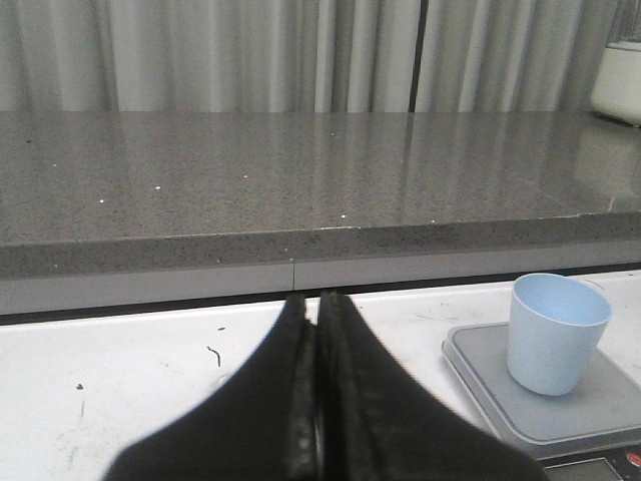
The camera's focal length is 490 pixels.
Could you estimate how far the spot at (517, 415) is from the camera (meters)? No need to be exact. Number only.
0.40

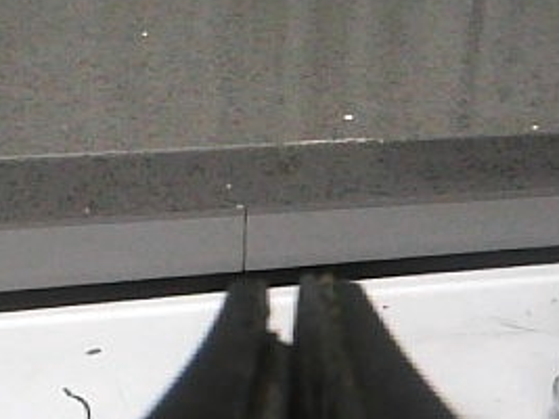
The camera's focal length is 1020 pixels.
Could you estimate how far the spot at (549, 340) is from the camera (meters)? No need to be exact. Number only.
0.58

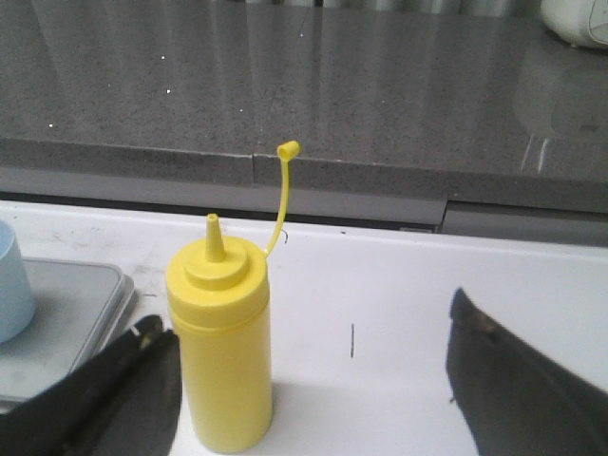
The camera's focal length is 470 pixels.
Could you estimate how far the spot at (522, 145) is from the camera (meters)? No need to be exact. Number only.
0.54

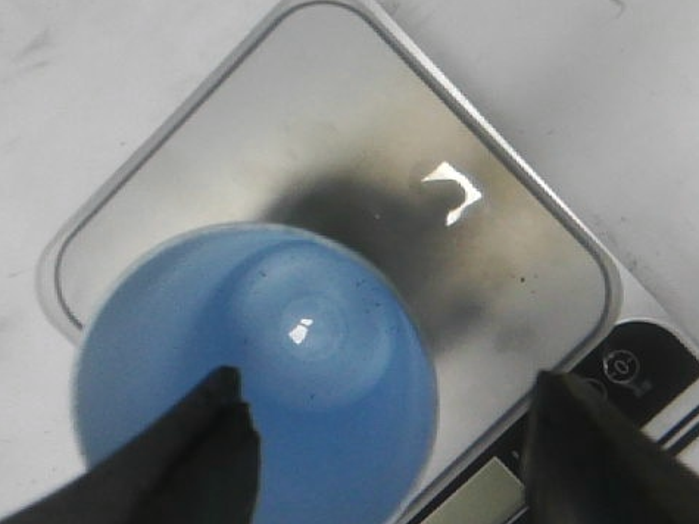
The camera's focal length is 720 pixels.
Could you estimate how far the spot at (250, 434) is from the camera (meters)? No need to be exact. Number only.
0.12

